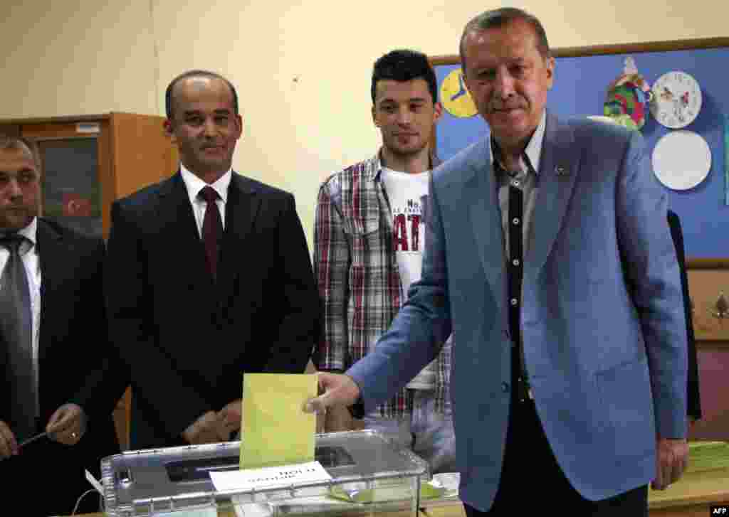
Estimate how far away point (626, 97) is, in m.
3.293
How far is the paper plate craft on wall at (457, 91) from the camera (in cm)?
339.3
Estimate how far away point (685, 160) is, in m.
3.246
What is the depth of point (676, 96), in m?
3.248
